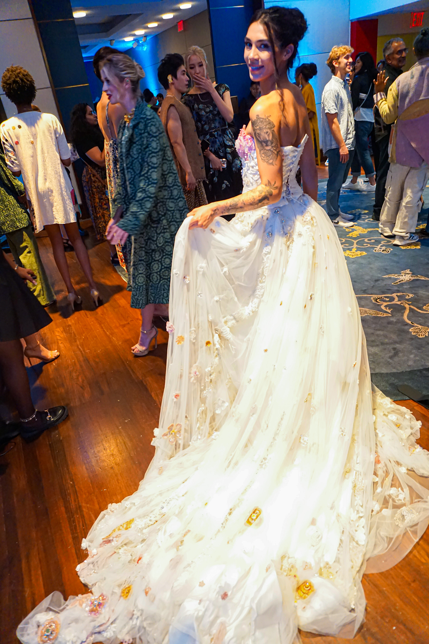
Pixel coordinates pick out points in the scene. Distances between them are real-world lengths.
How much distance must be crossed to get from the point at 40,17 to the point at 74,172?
5.87 ft

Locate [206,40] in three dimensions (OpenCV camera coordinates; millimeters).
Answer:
(-128, -4257, 6461)

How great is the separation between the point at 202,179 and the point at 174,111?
0.54 m

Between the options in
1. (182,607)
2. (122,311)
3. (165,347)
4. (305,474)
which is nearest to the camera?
(182,607)

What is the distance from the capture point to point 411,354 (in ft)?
7.82

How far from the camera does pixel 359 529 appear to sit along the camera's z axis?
1.44 meters

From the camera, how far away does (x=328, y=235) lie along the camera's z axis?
5.53 ft

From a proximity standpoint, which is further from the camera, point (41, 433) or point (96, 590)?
point (41, 433)

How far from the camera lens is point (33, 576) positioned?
1544 millimetres

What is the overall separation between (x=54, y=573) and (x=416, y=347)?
2.09 metres

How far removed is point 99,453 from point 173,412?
56 cm

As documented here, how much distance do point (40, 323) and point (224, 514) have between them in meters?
1.31

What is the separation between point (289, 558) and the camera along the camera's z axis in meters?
1.34

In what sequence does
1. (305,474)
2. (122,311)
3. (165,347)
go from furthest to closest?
(122,311)
(165,347)
(305,474)

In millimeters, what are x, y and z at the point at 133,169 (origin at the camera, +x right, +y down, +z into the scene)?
(-408, -767, 2146)

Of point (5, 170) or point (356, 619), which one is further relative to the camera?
point (5, 170)

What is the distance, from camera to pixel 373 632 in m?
1.22

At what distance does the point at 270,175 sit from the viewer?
151cm

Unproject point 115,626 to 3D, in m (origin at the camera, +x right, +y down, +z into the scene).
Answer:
(-0.29, 0.90, 1.27)

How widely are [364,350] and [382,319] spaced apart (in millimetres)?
1085

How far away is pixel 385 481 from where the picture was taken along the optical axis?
160 centimetres

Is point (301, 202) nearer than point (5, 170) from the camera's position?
Yes

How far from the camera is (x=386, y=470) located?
166 centimetres
